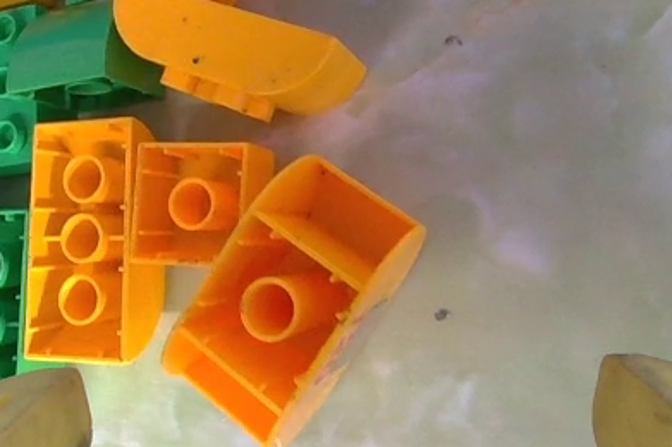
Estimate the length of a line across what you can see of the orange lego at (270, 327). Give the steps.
True size: about 6.0 cm
Opposite edges: (218, 406), (364, 188)
Size in pixels = sqrt((364 - 218)^2 + (406 - 188)^2) = 262 px
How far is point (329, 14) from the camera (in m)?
0.192
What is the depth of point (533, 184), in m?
0.169
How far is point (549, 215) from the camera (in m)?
0.167
